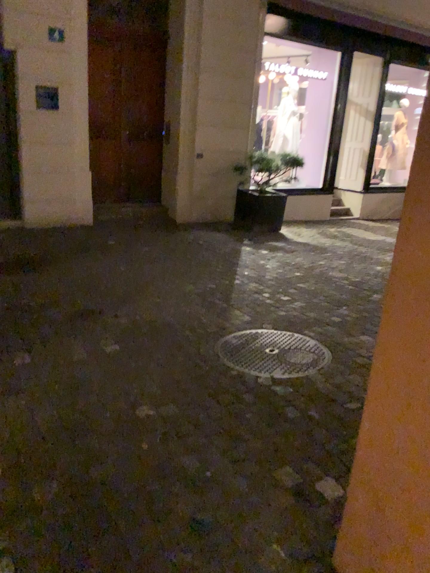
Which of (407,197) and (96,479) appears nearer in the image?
(407,197)

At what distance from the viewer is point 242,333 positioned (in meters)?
3.17

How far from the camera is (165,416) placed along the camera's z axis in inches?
85.6

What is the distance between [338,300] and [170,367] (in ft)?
6.13

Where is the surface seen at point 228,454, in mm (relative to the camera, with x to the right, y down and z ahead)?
(58, 711, 1925)

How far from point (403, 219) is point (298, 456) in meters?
1.19

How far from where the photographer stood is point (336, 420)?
2.17 meters

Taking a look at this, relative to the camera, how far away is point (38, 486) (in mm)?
1711

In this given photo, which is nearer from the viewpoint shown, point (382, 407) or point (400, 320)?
point (400, 320)

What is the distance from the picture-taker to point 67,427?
6.77ft

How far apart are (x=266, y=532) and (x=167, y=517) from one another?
1.08 feet

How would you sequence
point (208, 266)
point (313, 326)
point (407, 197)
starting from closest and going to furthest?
point (407, 197), point (313, 326), point (208, 266)

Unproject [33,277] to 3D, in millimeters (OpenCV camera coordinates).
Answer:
(-1671, -25, 4371)

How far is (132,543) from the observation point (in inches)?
57.7

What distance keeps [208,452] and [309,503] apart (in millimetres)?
455

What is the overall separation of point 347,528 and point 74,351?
6.29ft

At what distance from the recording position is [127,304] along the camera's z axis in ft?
12.0

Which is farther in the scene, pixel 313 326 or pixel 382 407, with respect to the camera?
pixel 313 326

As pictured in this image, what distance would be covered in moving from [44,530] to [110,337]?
5.21 ft

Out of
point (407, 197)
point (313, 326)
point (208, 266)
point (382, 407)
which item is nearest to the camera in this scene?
point (407, 197)

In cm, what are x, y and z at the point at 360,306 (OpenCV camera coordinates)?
(118, 21, 381)

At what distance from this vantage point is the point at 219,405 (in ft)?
7.52

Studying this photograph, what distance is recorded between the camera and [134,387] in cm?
242
